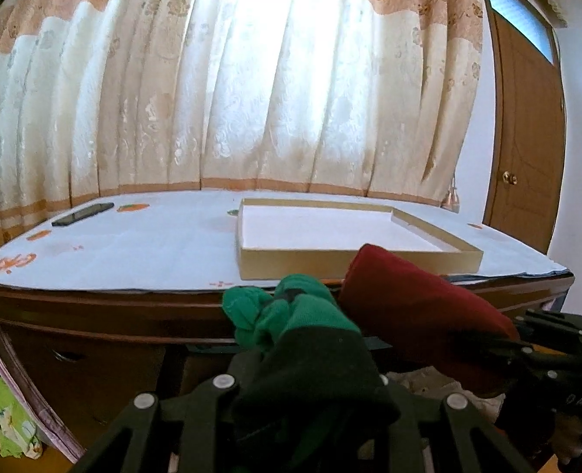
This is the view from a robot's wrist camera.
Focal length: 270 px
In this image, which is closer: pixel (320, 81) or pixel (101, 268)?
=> Pixel (101, 268)
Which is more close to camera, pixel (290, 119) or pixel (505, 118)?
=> Pixel (290, 119)
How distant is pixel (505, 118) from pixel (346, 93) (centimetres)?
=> 85.3 centimeters
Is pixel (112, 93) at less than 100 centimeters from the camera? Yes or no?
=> Yes
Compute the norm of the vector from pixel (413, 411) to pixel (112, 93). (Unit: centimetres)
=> 87.0 centimeters
